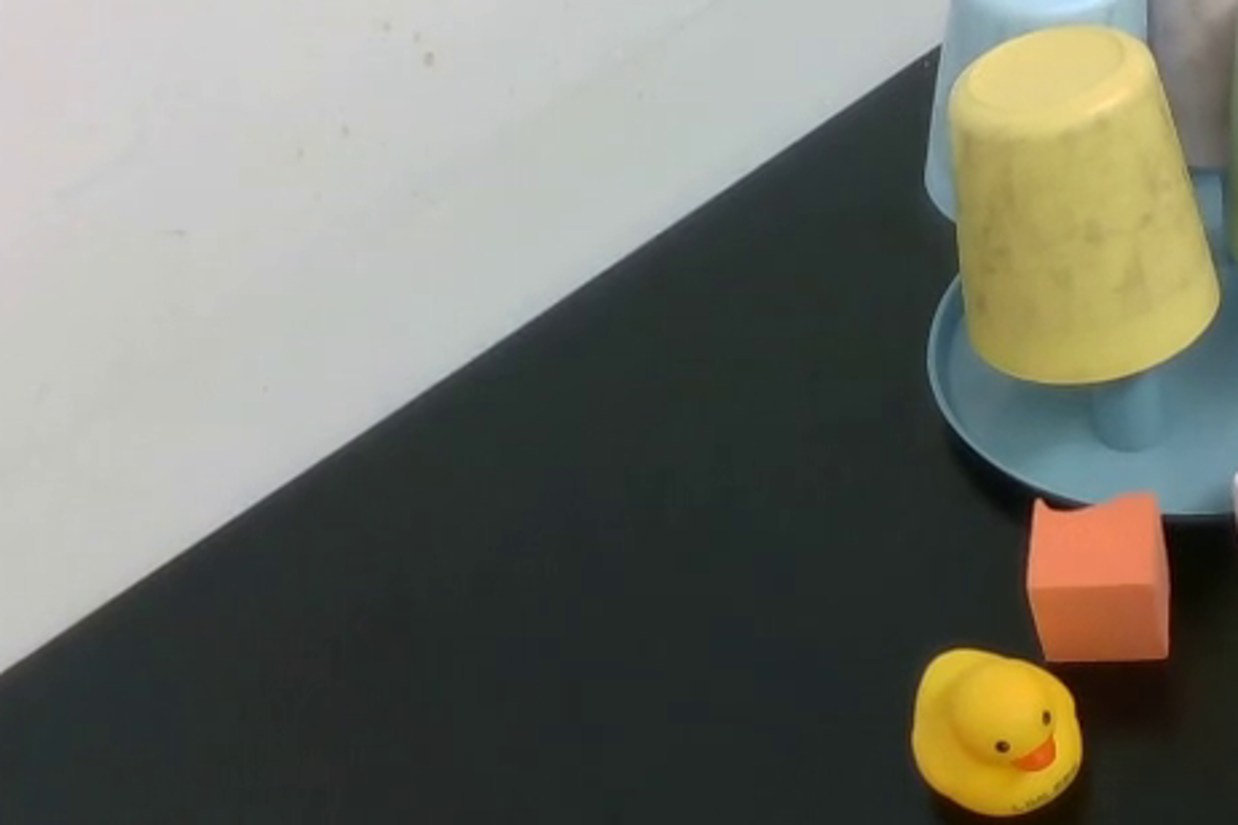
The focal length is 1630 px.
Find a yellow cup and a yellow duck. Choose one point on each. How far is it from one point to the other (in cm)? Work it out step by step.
Yellow cup: pixel (1089, 277), depth ≈ 48.8 cm
Yellow duck: pixel (1000, 751), depth ≈ 46.4 cm
Gap across the image ≈ 14.1 cm
Depth gap = 48.8 - 46.4 = 2.4 cm
Distance = √(gap across the image² + depth gap²) = √(14.1² + 2.4²) = 14.3 cm
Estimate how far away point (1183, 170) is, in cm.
49.2
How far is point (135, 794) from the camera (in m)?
0.563
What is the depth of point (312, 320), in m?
0.678
